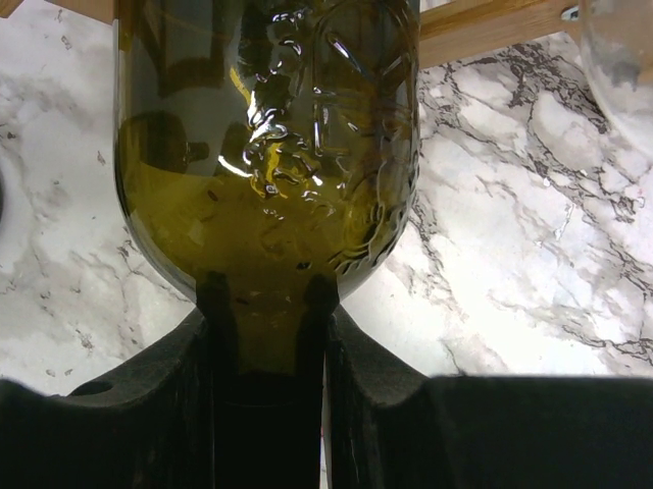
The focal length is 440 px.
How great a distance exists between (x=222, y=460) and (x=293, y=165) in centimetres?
8.1

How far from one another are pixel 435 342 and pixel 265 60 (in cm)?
14.7

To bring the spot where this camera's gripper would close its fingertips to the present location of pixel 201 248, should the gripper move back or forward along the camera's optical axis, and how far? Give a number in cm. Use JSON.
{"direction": "back", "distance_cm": 4.8}

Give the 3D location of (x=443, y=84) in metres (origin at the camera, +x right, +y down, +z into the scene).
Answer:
(0.052, -0.072, 0.202)

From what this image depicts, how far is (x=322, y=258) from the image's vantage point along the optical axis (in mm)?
105

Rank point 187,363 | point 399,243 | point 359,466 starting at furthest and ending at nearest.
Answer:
point 399,243, point 187,363, point 359,466

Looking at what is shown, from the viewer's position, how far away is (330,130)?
9.8cm

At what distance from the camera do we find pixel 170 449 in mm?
76

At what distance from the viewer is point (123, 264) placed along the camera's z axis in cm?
18.7

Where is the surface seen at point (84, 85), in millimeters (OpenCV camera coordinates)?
(-107, -71, 187)

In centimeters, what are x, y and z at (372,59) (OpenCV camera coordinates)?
(1.0, -4.1, 9.9)

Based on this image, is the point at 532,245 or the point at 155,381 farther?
the point at 532,245

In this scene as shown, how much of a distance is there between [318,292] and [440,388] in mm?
71

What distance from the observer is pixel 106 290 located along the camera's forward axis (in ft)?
0.61

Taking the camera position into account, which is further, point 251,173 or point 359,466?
point 251,173

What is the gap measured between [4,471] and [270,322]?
0.07m

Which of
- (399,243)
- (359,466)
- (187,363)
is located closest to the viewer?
(359,466)

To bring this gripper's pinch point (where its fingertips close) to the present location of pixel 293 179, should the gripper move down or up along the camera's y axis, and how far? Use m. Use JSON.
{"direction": "up", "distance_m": 0.034}

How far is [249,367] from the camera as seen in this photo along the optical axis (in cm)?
11.3

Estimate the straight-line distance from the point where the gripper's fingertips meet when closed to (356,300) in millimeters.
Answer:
56

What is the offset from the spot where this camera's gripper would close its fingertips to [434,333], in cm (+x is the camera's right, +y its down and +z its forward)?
(6.4, 2.0, 5.0)

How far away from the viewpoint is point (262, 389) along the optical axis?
11.5cm

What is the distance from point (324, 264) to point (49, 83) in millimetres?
164

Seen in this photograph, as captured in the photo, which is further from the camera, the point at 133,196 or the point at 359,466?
the point at 133,196

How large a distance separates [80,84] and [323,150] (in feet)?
0.49

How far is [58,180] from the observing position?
185mm

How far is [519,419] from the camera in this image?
34mm
